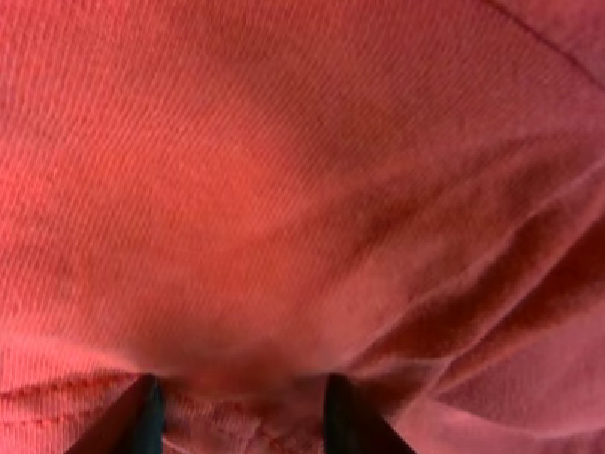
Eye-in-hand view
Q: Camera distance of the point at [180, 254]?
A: I'd say 3.3 inches.
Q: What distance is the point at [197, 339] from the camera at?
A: 3.6 inches.
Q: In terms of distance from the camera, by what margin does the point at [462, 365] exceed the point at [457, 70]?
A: It's 0.9 inches deeper.
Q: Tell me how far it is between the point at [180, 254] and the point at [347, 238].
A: About 1.2 inches, straight-line.
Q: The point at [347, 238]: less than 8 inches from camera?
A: yep
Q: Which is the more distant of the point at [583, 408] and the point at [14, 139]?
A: Probably the point at [583, 408].
